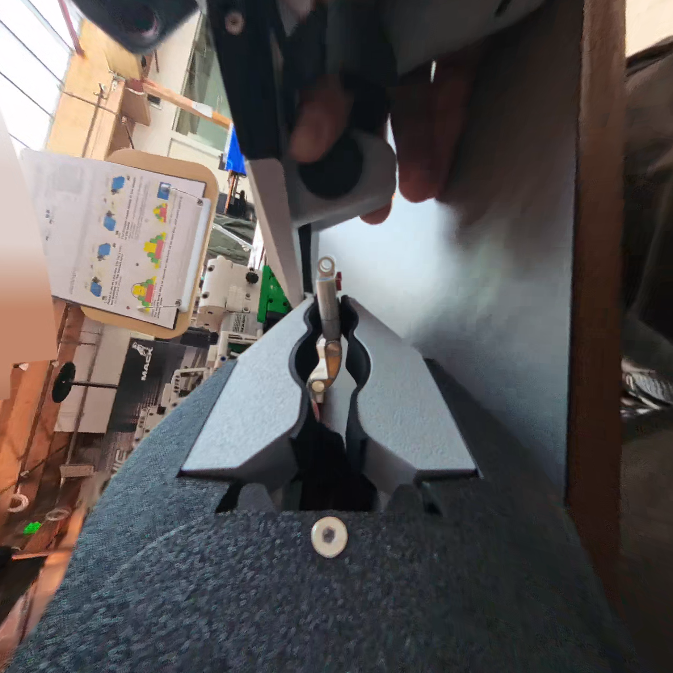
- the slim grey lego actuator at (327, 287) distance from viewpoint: 0.113m
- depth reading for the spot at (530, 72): 0.113m
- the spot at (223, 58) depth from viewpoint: 0.093m
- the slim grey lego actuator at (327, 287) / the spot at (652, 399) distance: 0.444m
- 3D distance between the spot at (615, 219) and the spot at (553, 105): 0.046m
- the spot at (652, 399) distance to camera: 0.342m
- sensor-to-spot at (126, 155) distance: 0.557m
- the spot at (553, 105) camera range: 0.103m
